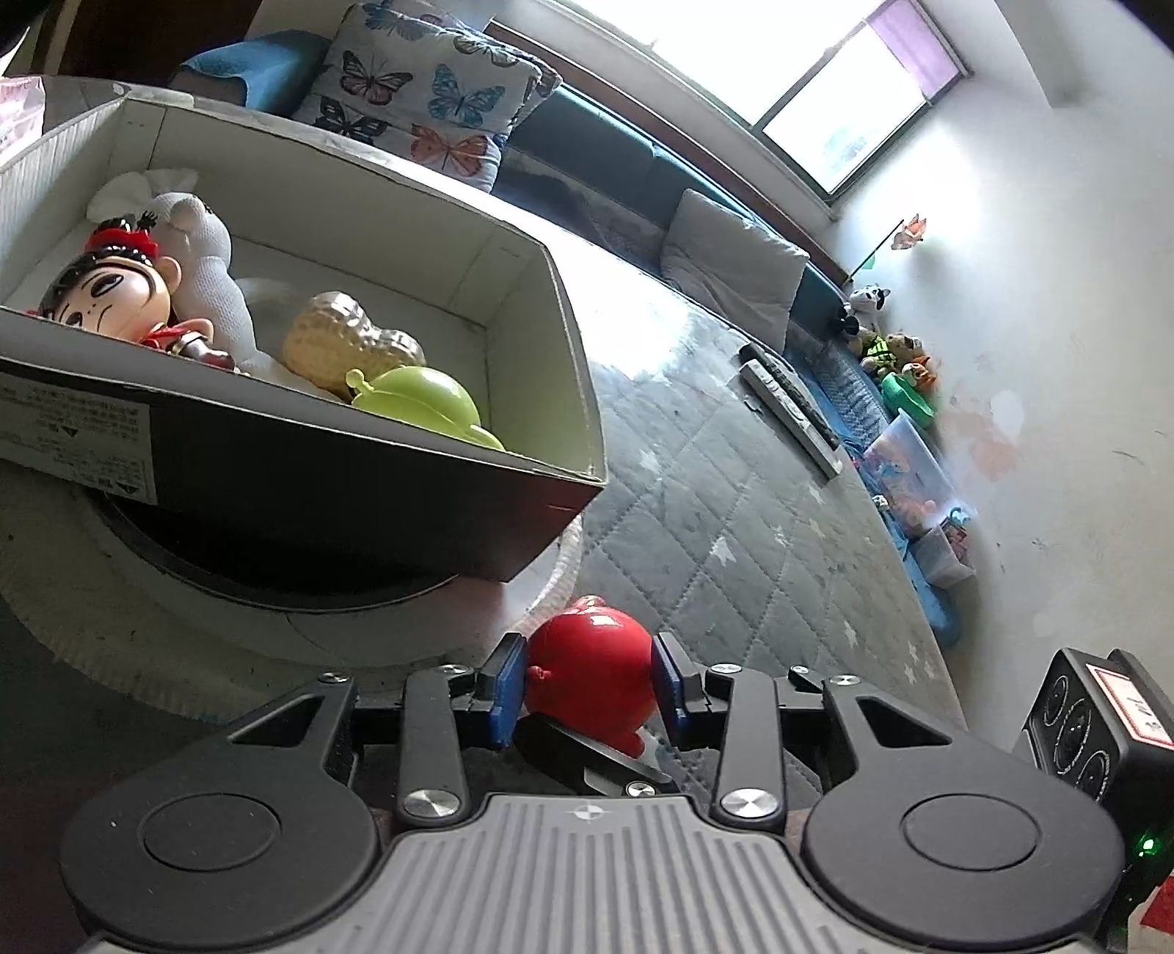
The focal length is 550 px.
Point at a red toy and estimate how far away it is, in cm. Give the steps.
Location: (593, 679)
Opposite edges: (571, 730), (621, 611)
Size in the image = sqrt((621 - 571)**2 + (730 - 611)**2) = 129 px
Real size ~ 4.0 cm
Depth = focal length * real size / size in the image = 550 * 4.0 / 129 = 17.1 cm
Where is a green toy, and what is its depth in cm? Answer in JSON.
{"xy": [423, 401], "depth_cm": 16.7}
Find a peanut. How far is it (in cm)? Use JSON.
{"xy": [345, 346], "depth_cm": 19.4}
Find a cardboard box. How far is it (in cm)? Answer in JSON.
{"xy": [309, 478], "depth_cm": 14.4}
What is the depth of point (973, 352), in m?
1.792
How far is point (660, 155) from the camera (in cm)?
158.8
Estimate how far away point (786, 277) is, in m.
1.844
